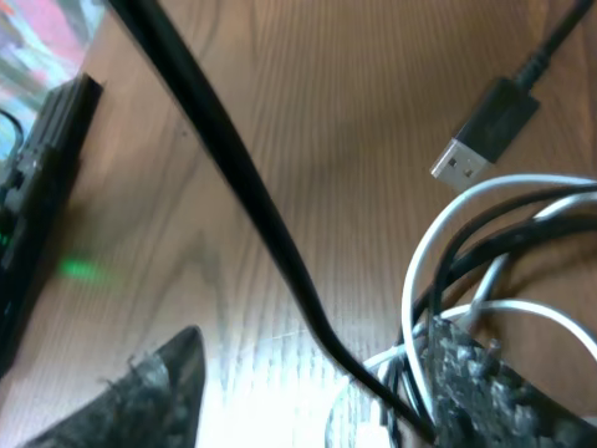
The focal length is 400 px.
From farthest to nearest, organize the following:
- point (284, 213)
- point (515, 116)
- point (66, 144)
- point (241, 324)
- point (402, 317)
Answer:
point (66, 144)
point (284, 213)
point (241, 324)
point (402, 317)
point (515, 116)

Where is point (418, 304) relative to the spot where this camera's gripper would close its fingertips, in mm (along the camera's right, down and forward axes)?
(49, 0, 76)

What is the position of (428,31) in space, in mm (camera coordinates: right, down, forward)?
(80, -118, 245)

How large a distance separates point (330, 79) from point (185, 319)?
17.7 centimetres

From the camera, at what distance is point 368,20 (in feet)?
0.91

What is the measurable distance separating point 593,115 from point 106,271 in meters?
0.30

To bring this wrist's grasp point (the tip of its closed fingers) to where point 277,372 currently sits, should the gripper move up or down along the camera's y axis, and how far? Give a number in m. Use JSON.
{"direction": "down", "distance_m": 0.035}

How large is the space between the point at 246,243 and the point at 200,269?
0.111 feet

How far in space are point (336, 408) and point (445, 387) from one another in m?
0.10

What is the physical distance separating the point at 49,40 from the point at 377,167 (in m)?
0.89

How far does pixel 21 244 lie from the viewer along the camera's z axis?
32.2 centimetres

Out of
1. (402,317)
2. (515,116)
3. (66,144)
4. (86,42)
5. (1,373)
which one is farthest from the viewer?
(86,42)

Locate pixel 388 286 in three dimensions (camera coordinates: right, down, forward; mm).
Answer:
(41, 29, 183)

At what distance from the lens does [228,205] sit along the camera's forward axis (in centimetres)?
25.8

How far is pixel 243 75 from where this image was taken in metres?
0.32

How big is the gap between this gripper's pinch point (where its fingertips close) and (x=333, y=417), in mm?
88

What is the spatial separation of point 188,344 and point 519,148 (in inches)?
6.69

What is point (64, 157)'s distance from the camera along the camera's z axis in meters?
0.38

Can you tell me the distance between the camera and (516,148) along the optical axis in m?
0.18

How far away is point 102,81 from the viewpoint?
0.44m

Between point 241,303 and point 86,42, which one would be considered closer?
point 241,303

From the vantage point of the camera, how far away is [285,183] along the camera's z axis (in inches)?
9.56

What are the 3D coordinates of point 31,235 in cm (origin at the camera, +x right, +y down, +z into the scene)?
(-21.6, 1.0, 33.1)

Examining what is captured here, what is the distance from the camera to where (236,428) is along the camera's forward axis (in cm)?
18.7

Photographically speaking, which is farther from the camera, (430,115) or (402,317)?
(430,115)

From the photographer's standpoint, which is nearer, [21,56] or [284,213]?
[284,213]

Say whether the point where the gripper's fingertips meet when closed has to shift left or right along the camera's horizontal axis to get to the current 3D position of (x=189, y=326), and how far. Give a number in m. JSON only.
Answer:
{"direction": "left", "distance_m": 0.063}
